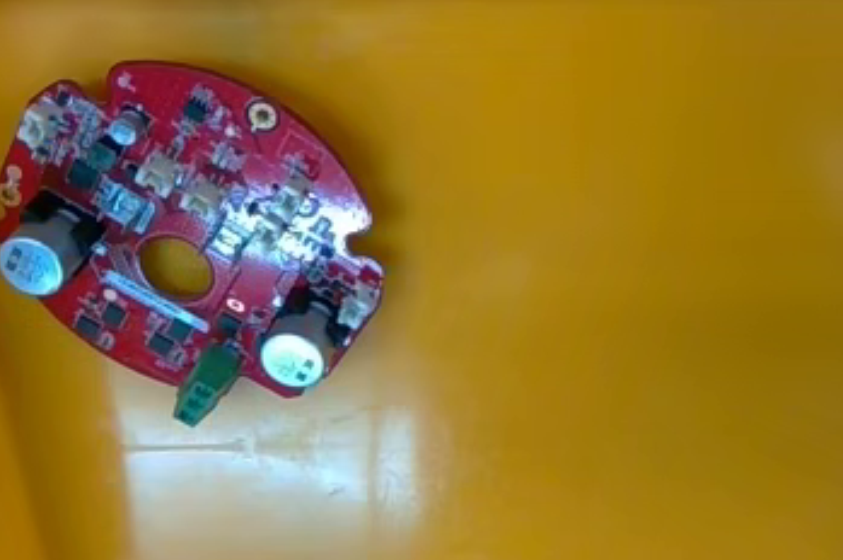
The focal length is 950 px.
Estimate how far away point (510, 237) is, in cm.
23.6
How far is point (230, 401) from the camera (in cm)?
25.6
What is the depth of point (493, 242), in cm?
23.7
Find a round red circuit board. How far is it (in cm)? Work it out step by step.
Position in the image: (184, 240)
Opposite edges: (15, 140), (369, 317)
Apparent span = √((369 - 15)² + (317 - 140)²) = 396 px
Actual span ≈ 9.0 cm
Distance from the camera = focal length · actual span / apparent span = 950 · 9.0 / 396 = 21.6 cm
